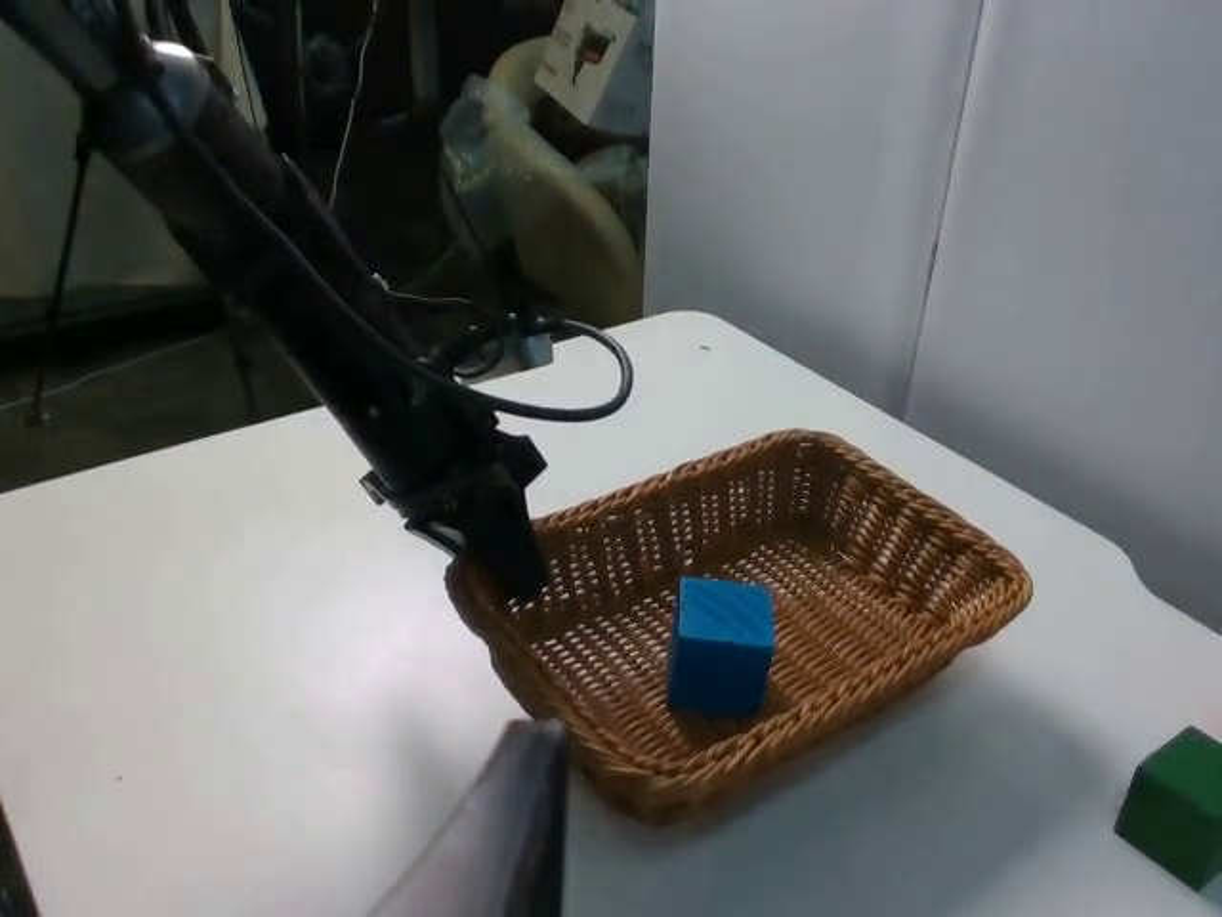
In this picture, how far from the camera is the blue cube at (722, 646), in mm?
616 millimetres.

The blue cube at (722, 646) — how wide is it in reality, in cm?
5.4 centimetres.

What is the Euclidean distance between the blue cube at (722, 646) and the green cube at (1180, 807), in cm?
23.5 centimetres.

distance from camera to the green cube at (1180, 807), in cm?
57.6 centimetres.

